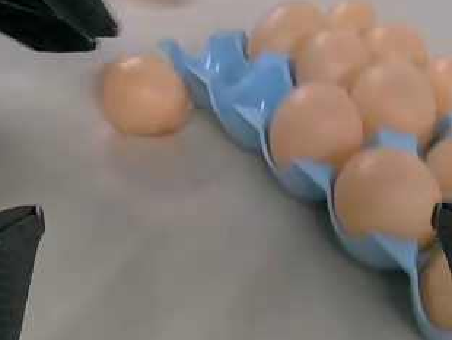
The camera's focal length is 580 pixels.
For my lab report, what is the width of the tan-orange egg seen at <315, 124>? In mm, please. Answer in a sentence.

It measures about 39 mm.

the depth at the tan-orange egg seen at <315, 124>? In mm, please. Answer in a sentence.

It's 243 mm away.

